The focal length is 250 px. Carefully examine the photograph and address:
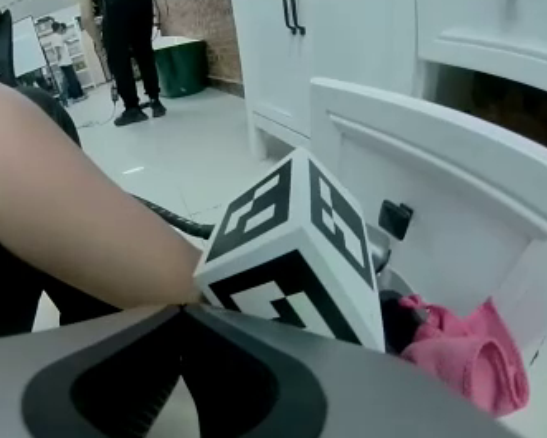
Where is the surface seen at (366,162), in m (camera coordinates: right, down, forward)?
(0.095, -0.054, 0.257)

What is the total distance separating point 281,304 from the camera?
103 mm

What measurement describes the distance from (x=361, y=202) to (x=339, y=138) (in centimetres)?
7.3

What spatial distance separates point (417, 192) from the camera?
21.9cm

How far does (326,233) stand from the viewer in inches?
3.85

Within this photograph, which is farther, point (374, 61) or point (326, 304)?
point (374, 61)

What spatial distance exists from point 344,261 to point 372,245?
0.054 meters

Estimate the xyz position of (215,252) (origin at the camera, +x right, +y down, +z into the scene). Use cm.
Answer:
(-2.6, 1.6, 11.5)

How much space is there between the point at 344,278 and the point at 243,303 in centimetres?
4.4

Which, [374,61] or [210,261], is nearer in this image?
[210,261]

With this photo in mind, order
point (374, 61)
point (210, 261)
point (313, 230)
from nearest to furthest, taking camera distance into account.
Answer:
point (313, 230) → point (210, 261) → point (374, 61)

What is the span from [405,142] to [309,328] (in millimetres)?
173

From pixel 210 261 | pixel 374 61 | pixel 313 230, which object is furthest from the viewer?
pixel 374 61

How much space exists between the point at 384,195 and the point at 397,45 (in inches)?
10.86

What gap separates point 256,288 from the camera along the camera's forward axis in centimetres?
10.3

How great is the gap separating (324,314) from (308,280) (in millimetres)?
17

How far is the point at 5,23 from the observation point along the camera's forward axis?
0.571 metres

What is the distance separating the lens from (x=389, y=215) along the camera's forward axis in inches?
9.30

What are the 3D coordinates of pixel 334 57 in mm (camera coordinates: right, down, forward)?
(143, -319, 467)

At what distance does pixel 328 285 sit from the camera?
92 millimetres

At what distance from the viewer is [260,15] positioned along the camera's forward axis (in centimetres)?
58.0

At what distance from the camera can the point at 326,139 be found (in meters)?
0.289
